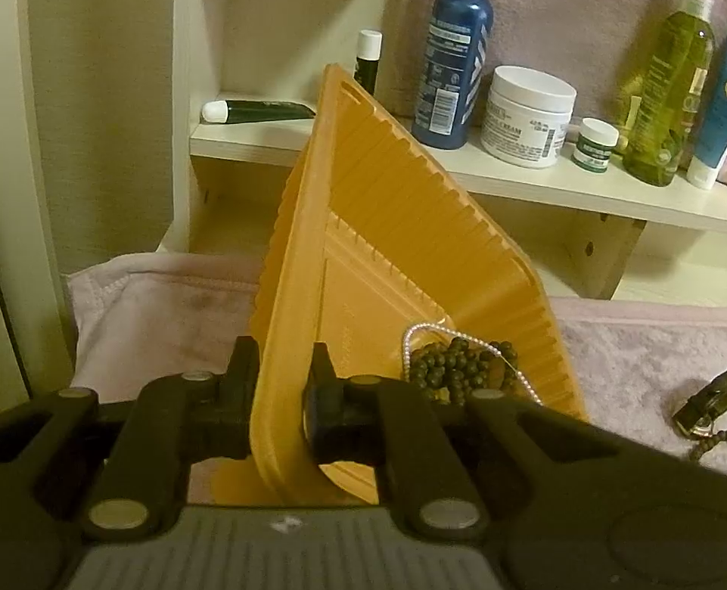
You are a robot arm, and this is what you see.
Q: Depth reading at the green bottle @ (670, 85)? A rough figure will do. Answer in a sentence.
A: Relative to the camera, the green bottle @ (670, 85) sits at a depth of 14 inches.
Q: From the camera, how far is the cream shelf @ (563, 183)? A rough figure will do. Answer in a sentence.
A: From the lens, the cream shelf @ (563, 183) is about 15 inches away.
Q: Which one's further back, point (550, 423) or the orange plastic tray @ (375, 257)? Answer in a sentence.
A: Between point (550, 423) and the orange plastic tray @ (375, 257), the greater distance from the camera belongs to the orange plastic tray @ (375, 257).
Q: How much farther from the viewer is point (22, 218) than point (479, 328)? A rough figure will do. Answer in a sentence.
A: Measured from the camera, point (22, 218) sits behind point (479, 328) by 3 inches.
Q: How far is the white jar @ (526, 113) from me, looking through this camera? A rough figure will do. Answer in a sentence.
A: The white jar @ (526, 113) appears at a camera distance of 14 inches.
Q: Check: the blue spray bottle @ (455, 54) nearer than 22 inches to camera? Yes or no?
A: yes
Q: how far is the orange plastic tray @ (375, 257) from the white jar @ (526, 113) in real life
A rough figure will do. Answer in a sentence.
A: As the crow flies, the white jar @ (526, 113) to the orange plastic tray @ (375, 257) is 6 inches.
